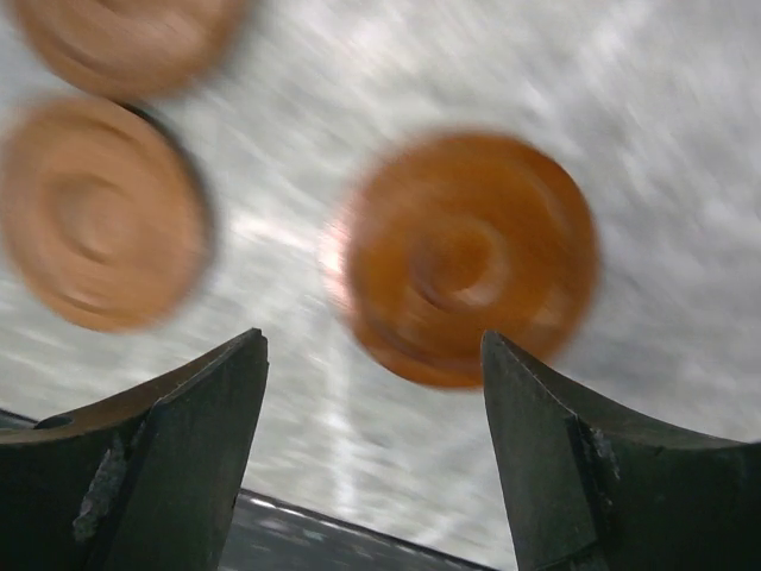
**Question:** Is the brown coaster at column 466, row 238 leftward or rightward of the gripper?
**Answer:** right

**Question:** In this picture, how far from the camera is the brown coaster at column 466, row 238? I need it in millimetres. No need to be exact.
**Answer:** approximately 195 mm

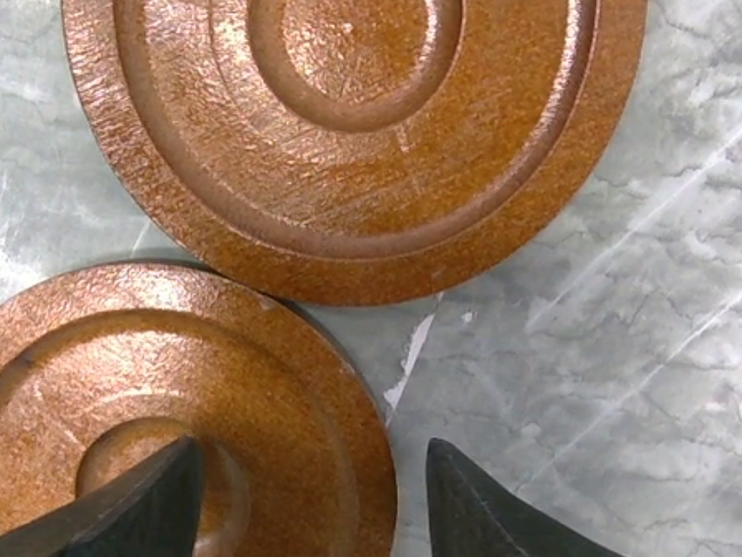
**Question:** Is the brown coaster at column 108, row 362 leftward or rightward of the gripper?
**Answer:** left

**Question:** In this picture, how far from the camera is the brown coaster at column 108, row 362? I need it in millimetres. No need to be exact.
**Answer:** approximately 146 mm

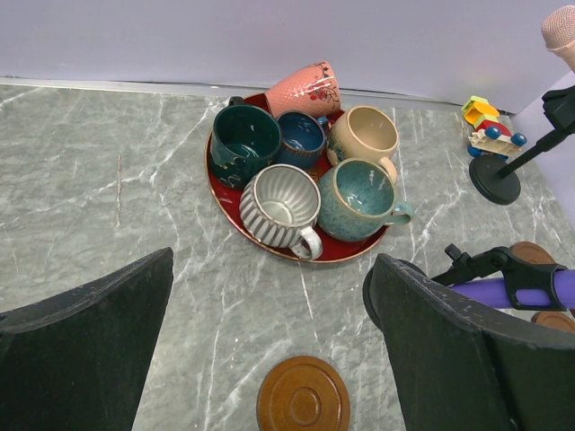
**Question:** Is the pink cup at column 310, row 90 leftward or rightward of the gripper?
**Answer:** right

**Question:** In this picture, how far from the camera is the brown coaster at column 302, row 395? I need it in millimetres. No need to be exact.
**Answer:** approximately 400 mm

